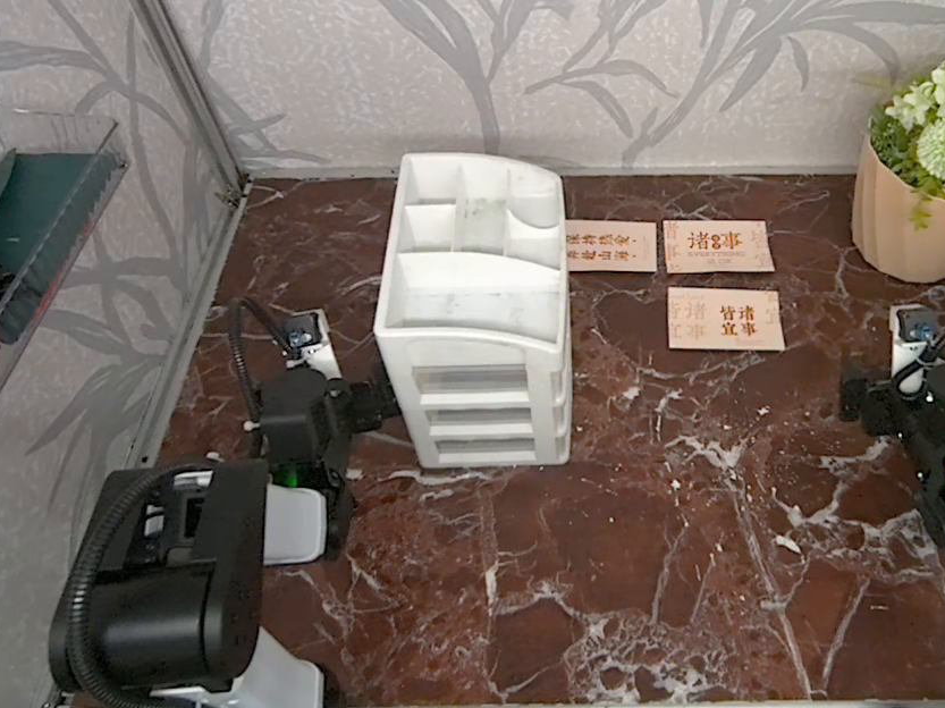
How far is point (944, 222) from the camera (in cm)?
97.5
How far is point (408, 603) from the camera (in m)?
0.849
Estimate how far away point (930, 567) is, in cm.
87.4
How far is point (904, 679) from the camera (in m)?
0.808
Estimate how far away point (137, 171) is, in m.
1.043
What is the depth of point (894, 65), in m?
1.138
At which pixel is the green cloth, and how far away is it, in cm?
(26, 220), 75.2 cm
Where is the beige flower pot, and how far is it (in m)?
(888, 239), 1.039 m
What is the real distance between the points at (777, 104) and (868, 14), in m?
0.178
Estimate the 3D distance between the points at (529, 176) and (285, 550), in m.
0.445
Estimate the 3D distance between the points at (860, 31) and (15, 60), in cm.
96.5
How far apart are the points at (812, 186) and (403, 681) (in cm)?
82.4
